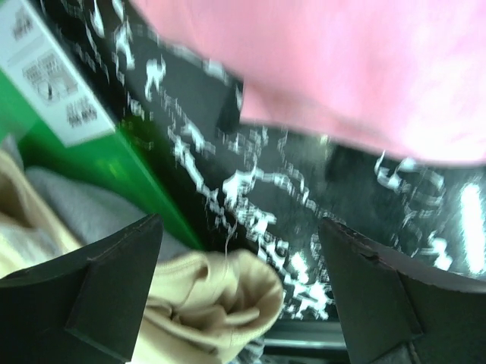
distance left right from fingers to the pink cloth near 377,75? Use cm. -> 5.8 centimeters to the right
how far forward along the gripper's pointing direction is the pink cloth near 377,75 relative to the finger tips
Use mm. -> 33 millimeters
